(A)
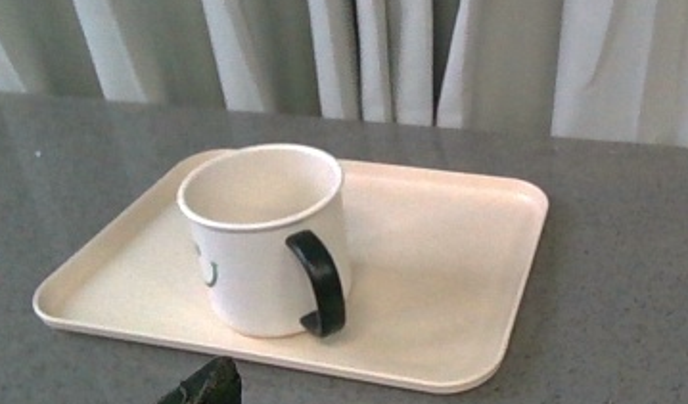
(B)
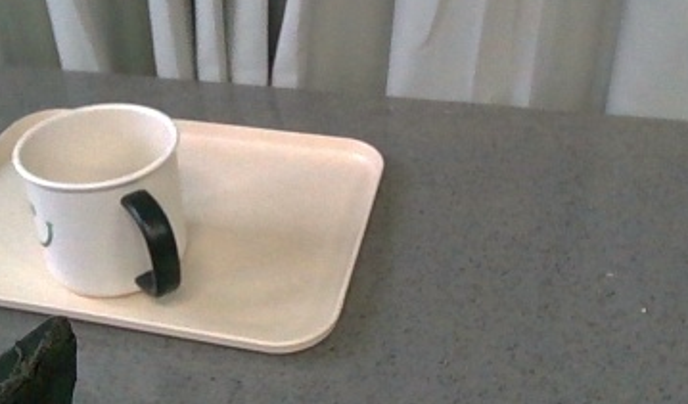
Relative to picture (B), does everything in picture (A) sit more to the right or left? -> Right.
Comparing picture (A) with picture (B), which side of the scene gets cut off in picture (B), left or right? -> Left.
